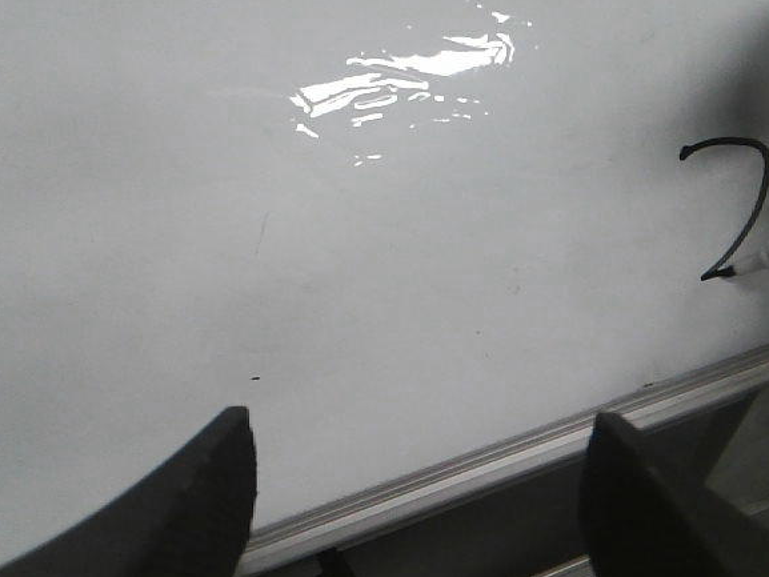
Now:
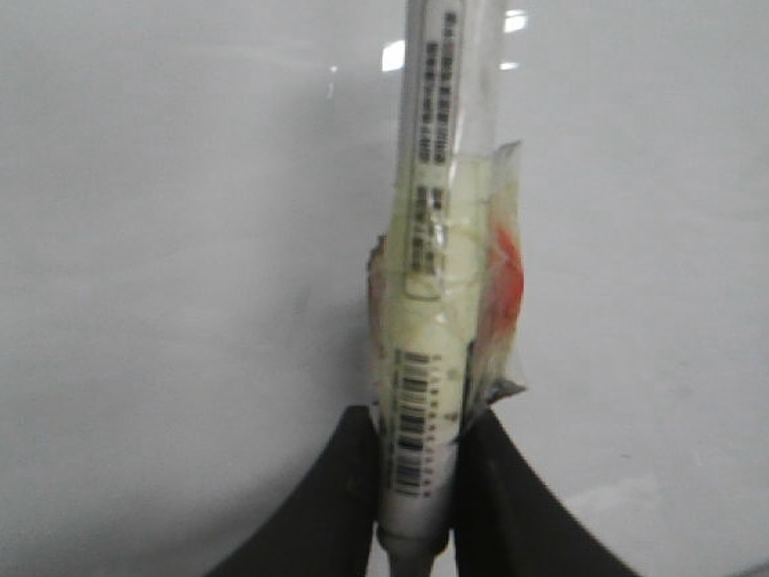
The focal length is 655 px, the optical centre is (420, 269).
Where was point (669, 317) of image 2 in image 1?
[502, 237]
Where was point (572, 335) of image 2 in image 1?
[437, 248]
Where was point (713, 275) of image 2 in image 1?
[530, 209]
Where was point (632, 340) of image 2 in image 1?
[478, 252]
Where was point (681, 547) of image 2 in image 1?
[525, 401]
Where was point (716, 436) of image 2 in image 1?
[543, 321]
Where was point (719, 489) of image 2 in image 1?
[548, 360]
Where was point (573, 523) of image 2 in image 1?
on the gripper
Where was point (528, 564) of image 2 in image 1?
on the gripper
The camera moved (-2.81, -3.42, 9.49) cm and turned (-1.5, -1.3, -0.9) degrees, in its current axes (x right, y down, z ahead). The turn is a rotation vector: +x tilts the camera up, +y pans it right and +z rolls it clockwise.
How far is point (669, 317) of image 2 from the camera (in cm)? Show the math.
In image 1: (502, 237)
Lens distortion: small
With the camera's turn undone = (502, 237) rotated by (1.5, 1.3, 0.9) degrees = (518, 221)
Parallax in x = 518 - 669 = -151 px
Pixels from centre = 518 - 420 = 98 px
Depth = (focal length * move right - pixels from centre * move ahead) / parallax = (655 * (-2.81) - 98 * 9.49) / (-151) = (-1840.55 - 930.02) / (-151) = -2770.57 / (-151) = 18.3 cm
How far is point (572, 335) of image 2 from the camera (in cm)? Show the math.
In image 1: (437, 248)
Lens distortion: small
With the camera's turn undone = (437, 248) rotated by (1.5, 1.3, 0.9) degrees = (452, 231)
Parallax in x = 452 - 572 = -120 px
Pixels from centre = 452 - 420 = 32 px
Depth = (focal length * move right - pixels from centre * move ahead) / parallax = (655 * (-2.81) - 32 * 9.49) / (-120) = (-1840.55 - 303.68) / (-120) = -2144.23 / (-120) = 17.9 cm
